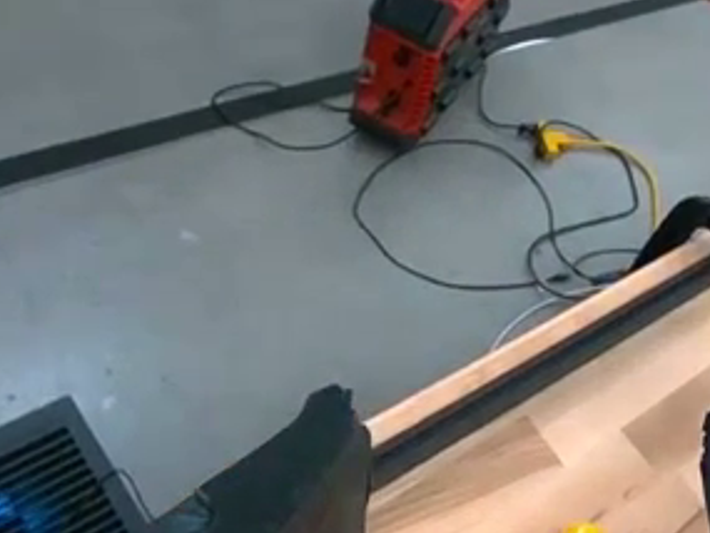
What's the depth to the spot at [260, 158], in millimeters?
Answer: Roughly 1801 mm
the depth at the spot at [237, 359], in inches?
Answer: Roughly 58.8 in
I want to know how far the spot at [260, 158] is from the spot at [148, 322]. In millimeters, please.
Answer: Roughly 472 mm
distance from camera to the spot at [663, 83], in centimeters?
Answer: Roughly 223.3 cm
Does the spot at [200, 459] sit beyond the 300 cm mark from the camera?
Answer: No
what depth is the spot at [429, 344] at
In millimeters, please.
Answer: Roughly 1569 mm
